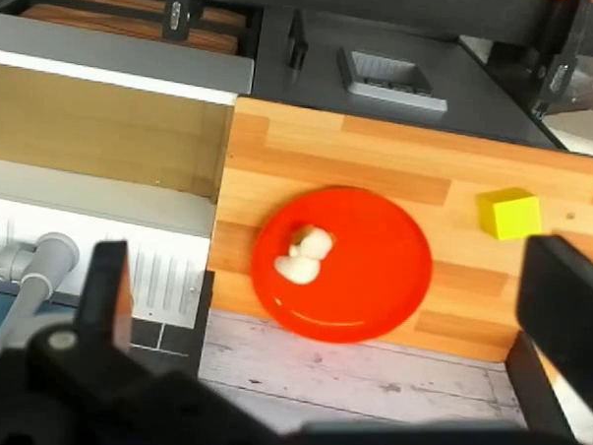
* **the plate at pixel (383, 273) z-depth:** 765 millimetres.
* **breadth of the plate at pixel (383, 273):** 190 millimetres.
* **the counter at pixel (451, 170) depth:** 715 millimetres.
